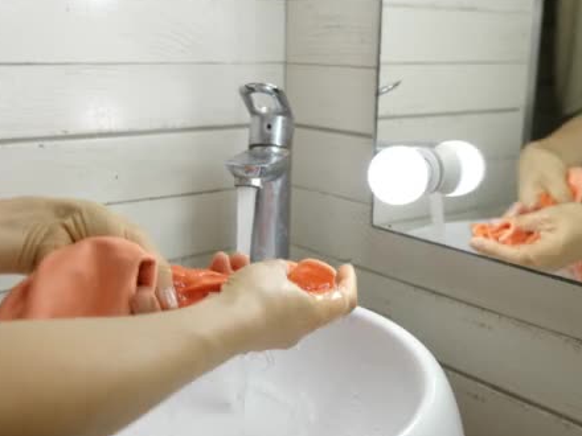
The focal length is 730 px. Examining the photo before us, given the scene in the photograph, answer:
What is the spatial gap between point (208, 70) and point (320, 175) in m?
0.24

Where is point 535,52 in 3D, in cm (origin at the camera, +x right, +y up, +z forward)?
(35, 24, 104)

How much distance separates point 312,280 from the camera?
65 cm

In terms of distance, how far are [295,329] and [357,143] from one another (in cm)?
55

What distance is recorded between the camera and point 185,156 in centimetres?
110

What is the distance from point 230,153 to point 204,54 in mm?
160

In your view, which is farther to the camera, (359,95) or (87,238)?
(359,95)

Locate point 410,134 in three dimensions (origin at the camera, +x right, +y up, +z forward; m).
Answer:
(0.17, 0.12, 1.06)

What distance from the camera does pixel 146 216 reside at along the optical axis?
1071 millimetres

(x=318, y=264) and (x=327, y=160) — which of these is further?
(x=327, y=160)

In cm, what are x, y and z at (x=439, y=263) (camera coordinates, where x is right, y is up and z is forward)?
(20, -6, 97)

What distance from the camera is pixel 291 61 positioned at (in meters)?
1.18

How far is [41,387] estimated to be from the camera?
0.42 metres

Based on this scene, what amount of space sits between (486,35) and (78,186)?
0.62 m

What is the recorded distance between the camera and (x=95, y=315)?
0.68 metres

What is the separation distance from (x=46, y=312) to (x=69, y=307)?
0.03 meters

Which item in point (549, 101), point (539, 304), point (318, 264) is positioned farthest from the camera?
point (549, 101)

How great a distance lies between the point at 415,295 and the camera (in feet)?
3.33

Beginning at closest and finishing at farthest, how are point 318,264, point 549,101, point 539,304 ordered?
point 318,264
point 539,304
point 549,101

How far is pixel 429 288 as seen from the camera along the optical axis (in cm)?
99

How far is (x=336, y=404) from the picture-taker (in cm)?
87

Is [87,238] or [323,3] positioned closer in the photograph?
[87,238]

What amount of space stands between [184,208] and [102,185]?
0.14 metres
